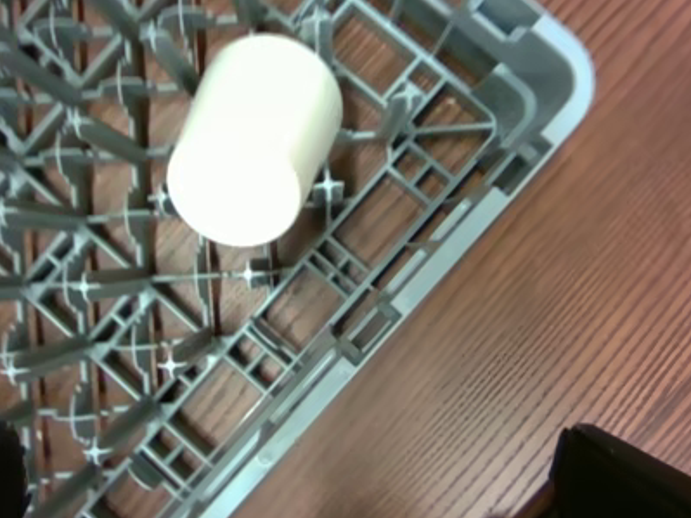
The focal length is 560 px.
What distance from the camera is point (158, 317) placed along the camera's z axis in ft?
1.085

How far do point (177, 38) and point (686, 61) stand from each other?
1.002 ft

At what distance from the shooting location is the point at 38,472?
0.325m

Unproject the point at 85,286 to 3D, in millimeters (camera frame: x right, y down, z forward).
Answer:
(-115, 12, 239)

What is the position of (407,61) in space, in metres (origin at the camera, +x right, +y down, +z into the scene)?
(0.036, -0.118, 0.337)

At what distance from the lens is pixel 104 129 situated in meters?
0.257

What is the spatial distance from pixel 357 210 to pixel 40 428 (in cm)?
23.6

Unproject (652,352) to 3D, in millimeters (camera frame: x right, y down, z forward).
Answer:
(179, 55, 349)

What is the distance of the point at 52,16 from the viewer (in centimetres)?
30.5

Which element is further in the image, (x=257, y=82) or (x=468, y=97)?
(x=468, y=97)

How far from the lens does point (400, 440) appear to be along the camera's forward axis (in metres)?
0.343

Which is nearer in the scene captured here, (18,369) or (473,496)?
(18,369)

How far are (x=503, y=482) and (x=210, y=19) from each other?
32.1 centimetres

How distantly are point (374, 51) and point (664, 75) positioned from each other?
173 millimetres

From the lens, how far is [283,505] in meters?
0.339

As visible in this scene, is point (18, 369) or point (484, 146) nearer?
point (18, 369)

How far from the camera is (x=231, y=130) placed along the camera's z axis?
21.5 cm

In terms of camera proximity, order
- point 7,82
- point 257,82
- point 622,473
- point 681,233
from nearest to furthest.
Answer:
point 622,473 → point 257,82 → point 7,82 → point 681,233

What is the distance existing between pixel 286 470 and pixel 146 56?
0.266 meters

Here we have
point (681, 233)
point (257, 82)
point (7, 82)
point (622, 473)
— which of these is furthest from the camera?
point (681, 233)

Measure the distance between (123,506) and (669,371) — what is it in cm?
33.5

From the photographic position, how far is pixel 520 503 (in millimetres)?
346

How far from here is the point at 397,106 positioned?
26.1cm
